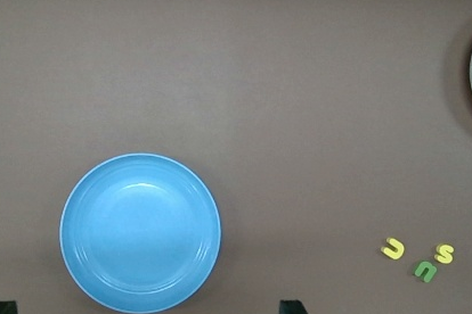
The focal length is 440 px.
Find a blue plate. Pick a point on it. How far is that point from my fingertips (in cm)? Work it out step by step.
Where the fingertips would meet: at (150, 309), depth ≈ 16.4 cm
Blue plate: at (140, 223), depth ≈ 55.9 cm
Ahead = object depth - fingertip depth = 55.9 - 16.4 = 39.5 cm
Right of the fingertips ≈ -3.7 cm
Down from the fingertips ≈ 4.0 cm
Distance = √(ahead² + right² + down²) = √(39.5² + (-3.7)² + 4.0²) = 39.9 cm
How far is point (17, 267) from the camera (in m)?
0.559
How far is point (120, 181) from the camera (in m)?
0.558
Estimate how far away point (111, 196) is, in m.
0.558
